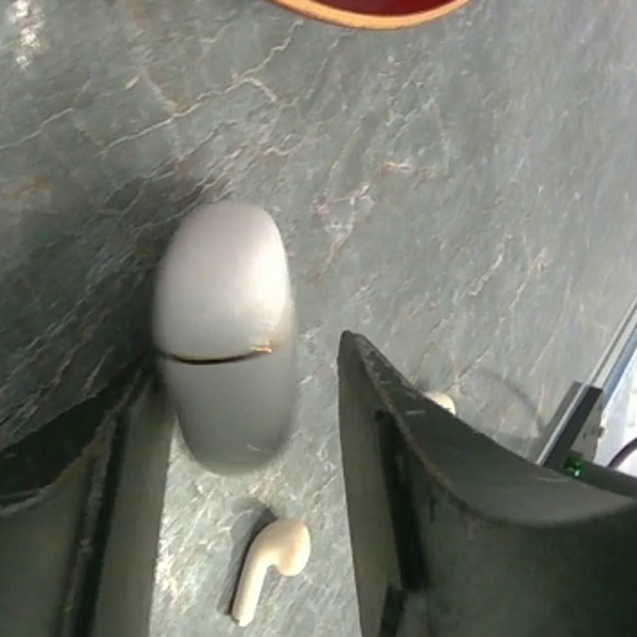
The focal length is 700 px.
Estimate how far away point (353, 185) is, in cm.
20.5
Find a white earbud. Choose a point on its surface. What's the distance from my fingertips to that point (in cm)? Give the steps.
Where the fingertips would meet: pixel (254, 352), depth ≈ 14.9 cm
White earbud: pixel (281, 546), depth ≈ 19.4 cm
Forward = object depth - fingertip depth = 19.4 - 14.9 = 4.5 cm
Right of the fingertips ≈ 0.7 cm
Down from the fingertips ≈ 6.0 cm
Distance = sqrt(forward^2 + right^2 + down^2) = sqrt(4.5^2 + 0.7^2 + 6.0^2) = 7.5 cm
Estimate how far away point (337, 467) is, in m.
0.230
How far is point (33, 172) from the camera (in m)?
0.120
